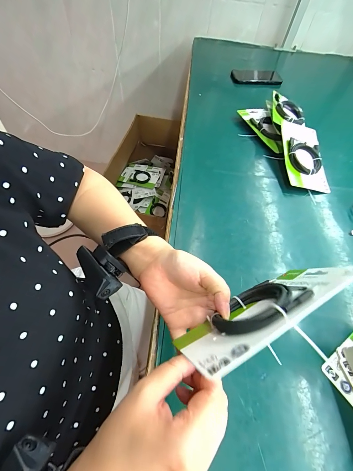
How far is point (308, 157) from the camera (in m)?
0.517
